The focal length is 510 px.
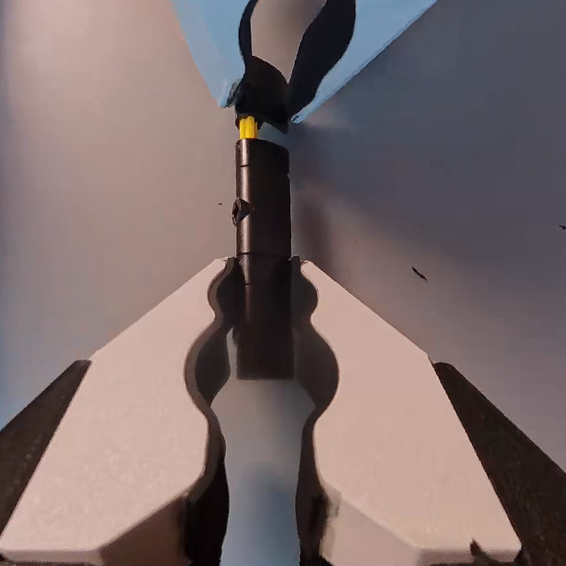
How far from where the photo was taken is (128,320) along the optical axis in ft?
0.522

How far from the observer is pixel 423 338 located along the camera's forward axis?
161 millimetres

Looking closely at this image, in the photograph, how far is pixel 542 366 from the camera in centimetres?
16.2

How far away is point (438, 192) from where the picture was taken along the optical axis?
0.161 m

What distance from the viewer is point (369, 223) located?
0.161 meters

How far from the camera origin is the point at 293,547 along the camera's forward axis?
0.529ft

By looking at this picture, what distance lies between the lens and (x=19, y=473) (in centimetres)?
7.0

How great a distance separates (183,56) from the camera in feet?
0.520
